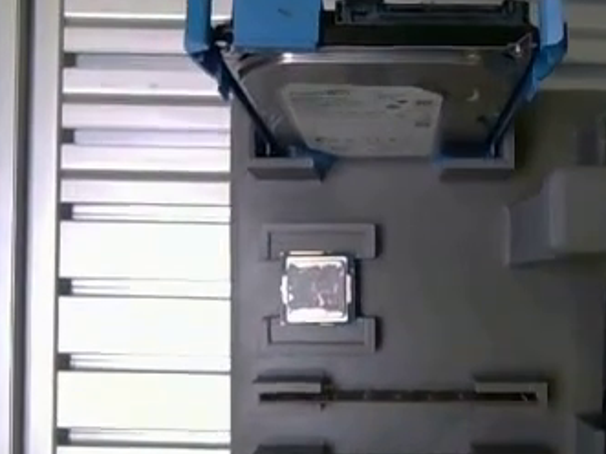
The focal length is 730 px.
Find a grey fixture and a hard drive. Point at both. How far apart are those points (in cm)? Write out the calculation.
Grey fixture: pixel (412, 257), depth ≈ 36.9 cm
Hard drive: pixel (374, 103), depth ≈ 26.9 cm
Gap in the image plane ≈ 5.5 cm
Depth gap = 36.9 - 26.9 = 10.0 cm
Total distance = √(gap in the image plane² + depth gap²) = √(5.5² + 10.0²) = 11.4 cm
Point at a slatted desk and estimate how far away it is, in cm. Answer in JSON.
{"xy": [138, 121], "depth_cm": 37.5}
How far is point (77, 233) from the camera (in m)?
0.374
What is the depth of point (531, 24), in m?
0.221
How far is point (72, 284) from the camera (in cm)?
37.6
